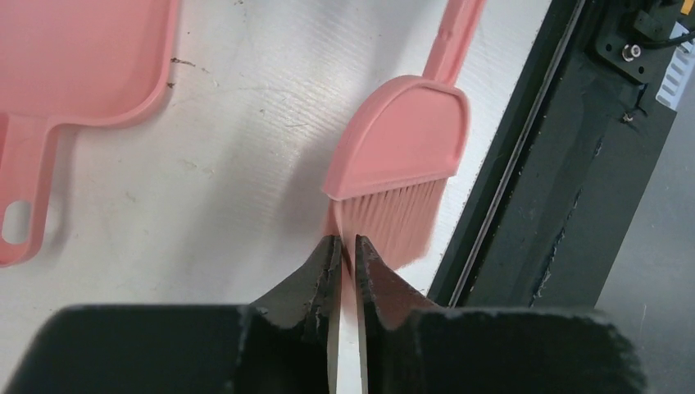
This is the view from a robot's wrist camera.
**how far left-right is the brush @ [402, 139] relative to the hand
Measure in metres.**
About 0.023 metres to the right.

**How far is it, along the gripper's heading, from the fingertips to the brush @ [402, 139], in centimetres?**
4.1 centimetres forward.

